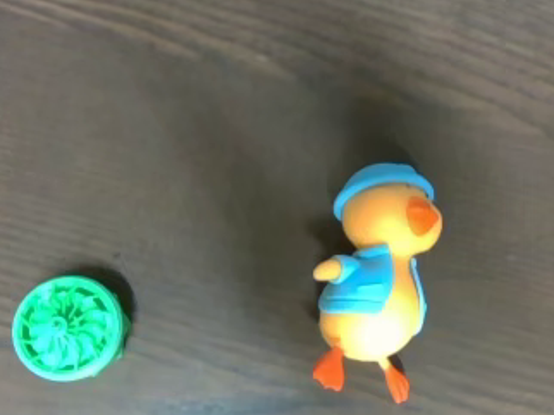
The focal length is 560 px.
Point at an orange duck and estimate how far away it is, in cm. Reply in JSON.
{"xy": [375, 279], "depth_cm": 27.1}
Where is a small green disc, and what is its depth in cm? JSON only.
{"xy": [71, 326], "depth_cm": 27.6}
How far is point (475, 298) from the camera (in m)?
0.330
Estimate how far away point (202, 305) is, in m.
0.310
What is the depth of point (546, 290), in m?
0.336
